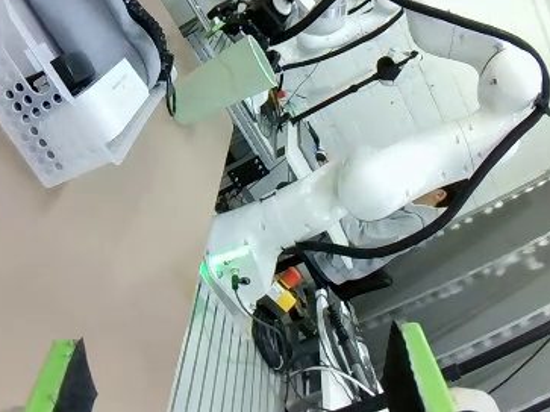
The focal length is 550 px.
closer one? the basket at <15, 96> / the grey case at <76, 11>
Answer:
basket
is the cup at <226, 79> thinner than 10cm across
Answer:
yes
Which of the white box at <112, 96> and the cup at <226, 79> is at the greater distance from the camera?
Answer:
cup
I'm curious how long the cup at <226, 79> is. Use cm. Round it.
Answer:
17
